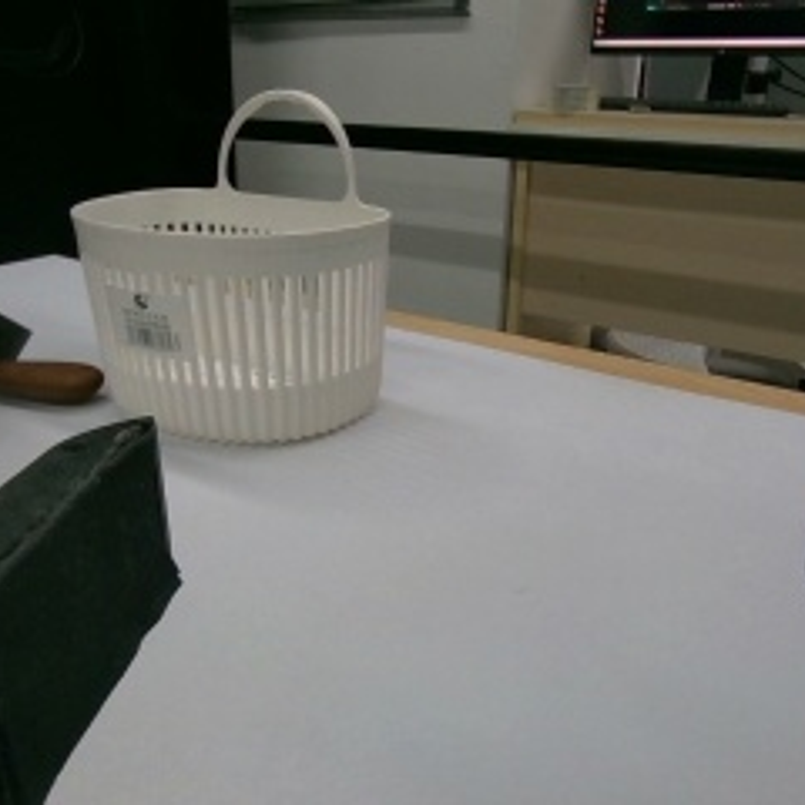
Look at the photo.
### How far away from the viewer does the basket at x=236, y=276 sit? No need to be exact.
31 cm

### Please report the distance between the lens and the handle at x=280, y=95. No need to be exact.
37 cm

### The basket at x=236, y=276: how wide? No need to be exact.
14 cm

